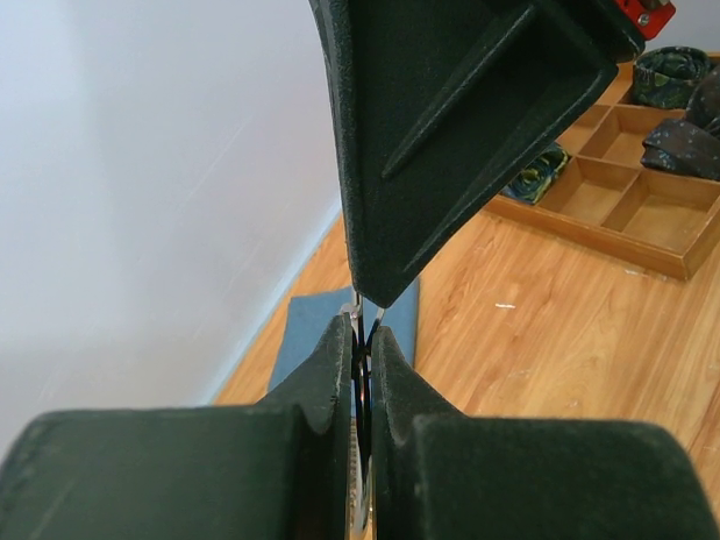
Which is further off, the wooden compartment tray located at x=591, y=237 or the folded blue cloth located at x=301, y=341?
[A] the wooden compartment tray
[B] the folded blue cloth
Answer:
B
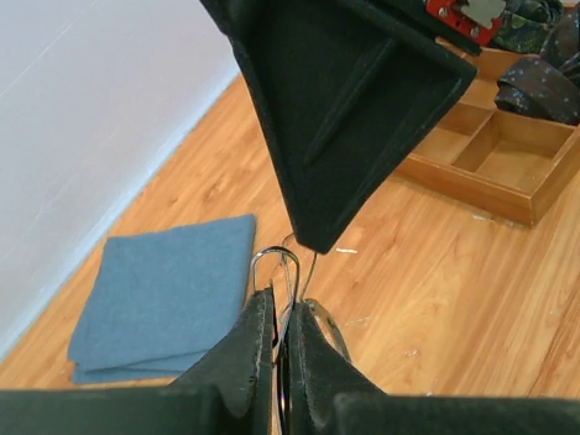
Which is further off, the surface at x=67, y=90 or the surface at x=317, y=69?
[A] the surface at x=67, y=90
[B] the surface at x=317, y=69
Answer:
A
